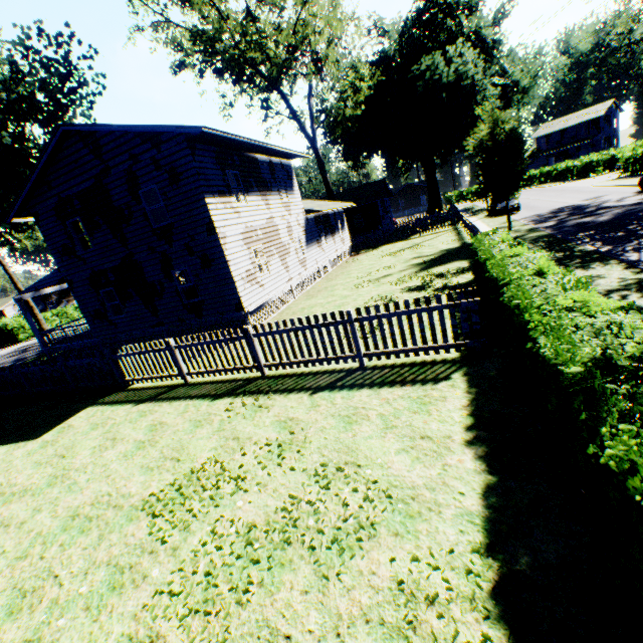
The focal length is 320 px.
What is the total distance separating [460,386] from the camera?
262 inches

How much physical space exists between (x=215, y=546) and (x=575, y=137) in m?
82.2

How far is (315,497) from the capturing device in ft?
16.2

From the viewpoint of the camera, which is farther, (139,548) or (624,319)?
(139,548)

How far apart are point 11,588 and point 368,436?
5994 mm

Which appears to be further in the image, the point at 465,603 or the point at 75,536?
the point at 75,536

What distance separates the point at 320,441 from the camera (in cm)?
618

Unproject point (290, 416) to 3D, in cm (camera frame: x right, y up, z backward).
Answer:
(-70, -215, -730)

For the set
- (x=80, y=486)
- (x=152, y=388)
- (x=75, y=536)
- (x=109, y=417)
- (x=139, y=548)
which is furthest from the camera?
(x=152, y=388)

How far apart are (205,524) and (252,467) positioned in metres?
1.20

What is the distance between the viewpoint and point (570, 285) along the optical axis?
5.57m

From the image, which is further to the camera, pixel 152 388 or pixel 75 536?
pixel 152 388

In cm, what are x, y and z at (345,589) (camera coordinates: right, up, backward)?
(27, -303, -363)

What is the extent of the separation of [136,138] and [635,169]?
4193 cm

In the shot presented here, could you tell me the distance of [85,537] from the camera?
5477mm

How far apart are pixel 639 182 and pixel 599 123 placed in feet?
164

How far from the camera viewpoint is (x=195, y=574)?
429 cm

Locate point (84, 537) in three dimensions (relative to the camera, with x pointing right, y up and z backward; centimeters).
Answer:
(-403, -367, -548)

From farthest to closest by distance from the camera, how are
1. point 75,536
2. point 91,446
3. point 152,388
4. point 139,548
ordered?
point 152,388
point 91,446
point 75,536
point 139,548

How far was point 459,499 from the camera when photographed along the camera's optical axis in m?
4.28

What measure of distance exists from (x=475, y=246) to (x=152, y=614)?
12340 millimetres

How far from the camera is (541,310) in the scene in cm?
489

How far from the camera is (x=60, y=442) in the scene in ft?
30.4
